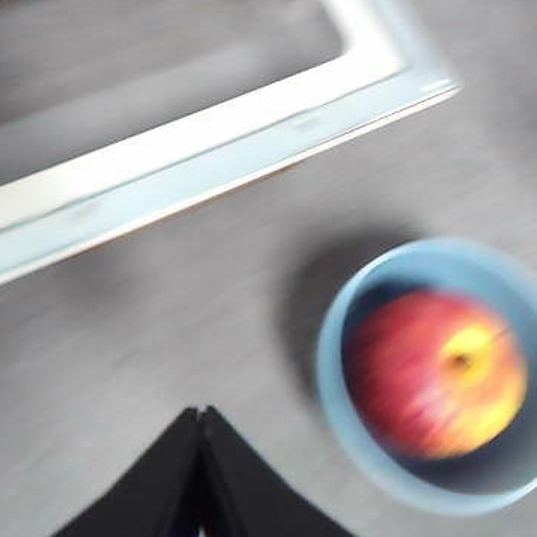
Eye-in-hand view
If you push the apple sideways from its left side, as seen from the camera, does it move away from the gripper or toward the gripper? away from the gripper
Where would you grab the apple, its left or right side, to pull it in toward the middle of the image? left
